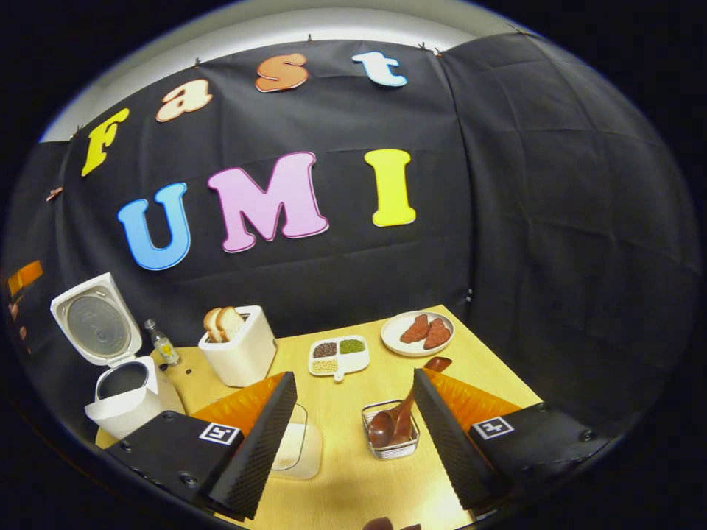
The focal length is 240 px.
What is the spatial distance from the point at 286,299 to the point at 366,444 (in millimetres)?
595

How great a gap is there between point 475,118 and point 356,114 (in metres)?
0.520

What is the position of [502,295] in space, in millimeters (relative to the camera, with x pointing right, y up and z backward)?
(592, -133, -793)

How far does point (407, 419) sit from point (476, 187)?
928mm

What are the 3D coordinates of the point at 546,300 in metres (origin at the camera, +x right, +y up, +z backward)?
(0.678, -0.136, -0.612)

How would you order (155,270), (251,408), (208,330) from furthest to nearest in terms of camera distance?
(155,270)
(208,330)
(251,408)

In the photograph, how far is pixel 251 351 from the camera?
1.609 feet

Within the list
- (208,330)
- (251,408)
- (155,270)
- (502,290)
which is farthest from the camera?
(502,290)

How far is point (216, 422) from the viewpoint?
66 millimetres

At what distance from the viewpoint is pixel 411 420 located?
0.882ft

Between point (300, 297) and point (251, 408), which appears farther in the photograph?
point (300, 297)

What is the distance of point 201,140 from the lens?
571 millimetres

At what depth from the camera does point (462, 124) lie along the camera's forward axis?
2.566 ft

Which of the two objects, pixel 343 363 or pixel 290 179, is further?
pixel 290 179

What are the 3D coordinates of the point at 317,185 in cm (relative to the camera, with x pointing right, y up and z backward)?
(-11.7, 29.3, -71.6)

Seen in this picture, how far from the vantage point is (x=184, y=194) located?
0.609 m

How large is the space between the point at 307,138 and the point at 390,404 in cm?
86.9

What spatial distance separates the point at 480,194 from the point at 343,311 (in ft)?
2.464

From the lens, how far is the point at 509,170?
2.198 feet

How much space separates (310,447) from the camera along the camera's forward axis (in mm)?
286

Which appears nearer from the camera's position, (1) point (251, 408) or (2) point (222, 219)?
(1) point (251, 408)

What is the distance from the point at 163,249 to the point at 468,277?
121.8 centimetres

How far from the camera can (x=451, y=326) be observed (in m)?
0.562
